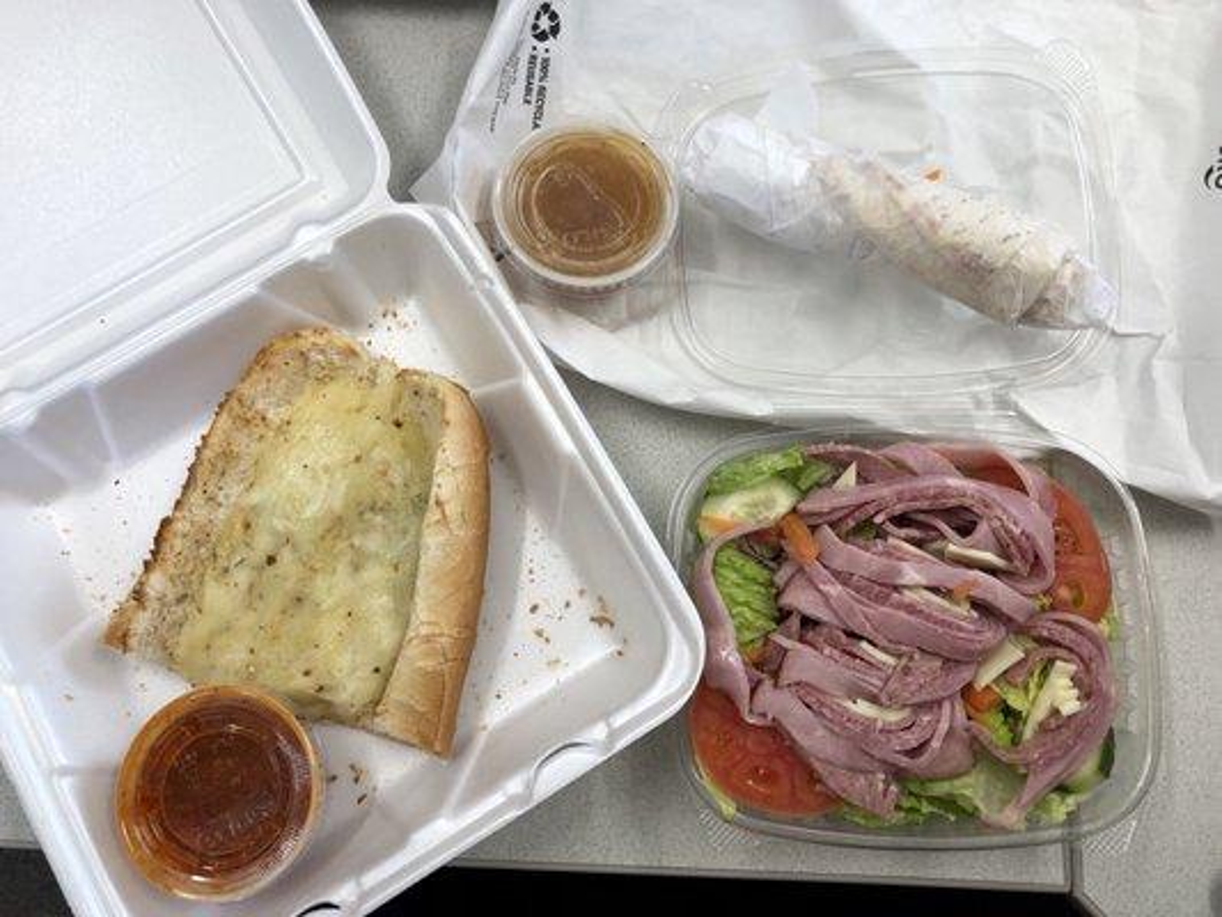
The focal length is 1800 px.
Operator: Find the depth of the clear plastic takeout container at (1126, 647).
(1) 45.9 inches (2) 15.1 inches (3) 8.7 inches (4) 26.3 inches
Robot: (4) 26.3 inches
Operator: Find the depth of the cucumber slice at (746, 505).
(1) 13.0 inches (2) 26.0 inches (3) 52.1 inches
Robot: (2) 26.0 inches
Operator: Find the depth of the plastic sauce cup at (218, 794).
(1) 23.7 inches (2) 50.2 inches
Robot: (1) 23.7 inches
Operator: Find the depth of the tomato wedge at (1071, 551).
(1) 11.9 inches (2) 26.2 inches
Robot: (2) 26.2 inches
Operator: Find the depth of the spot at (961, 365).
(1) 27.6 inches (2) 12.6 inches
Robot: (1) 27.6 inches
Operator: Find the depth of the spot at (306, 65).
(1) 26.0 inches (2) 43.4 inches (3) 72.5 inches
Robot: (1) 26.0 inches
